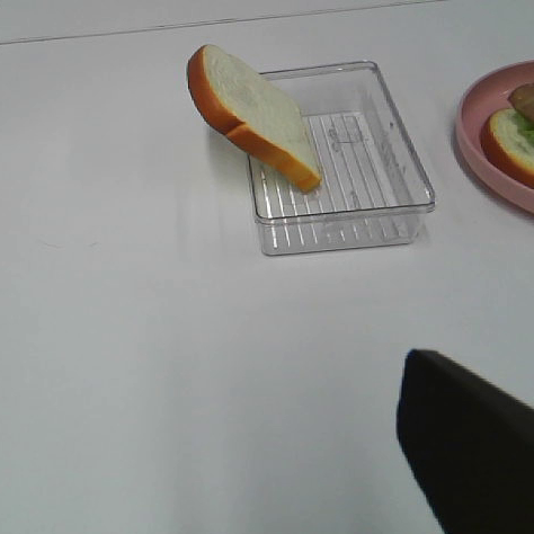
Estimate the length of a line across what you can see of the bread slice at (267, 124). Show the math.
True size ~ 13.9 cm
Edge pixels: (188, 65), (318, 162)
Size in the image = sqrt((318 - 188)**2 + (162 - 65)**2) = 162 px
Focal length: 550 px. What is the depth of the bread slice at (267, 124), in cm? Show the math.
Distance from the camera = focal length * true size / size in the image = 550 * 13.9 / 162 = 47.2 cm
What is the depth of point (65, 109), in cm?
59.7
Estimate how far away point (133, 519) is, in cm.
32.8
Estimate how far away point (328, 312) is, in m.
0.409
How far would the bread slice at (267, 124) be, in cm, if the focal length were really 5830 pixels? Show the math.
Distance from the camera = focal length * true size / size in the image = 5830 * 13.9 / 162 = 500.2 cm
